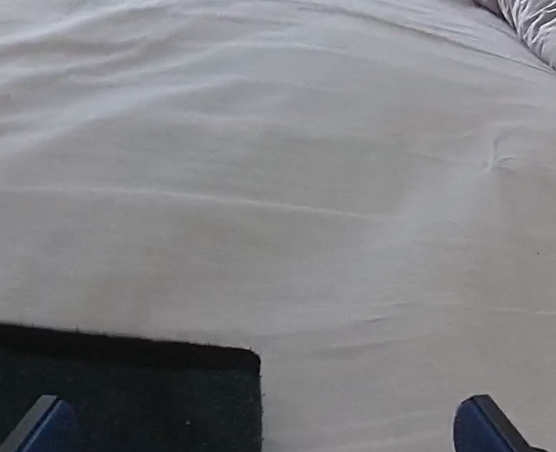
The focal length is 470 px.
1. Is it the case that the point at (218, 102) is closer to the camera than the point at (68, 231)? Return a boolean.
False
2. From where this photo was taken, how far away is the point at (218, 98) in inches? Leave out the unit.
12
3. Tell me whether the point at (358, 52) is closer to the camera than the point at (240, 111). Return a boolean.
False
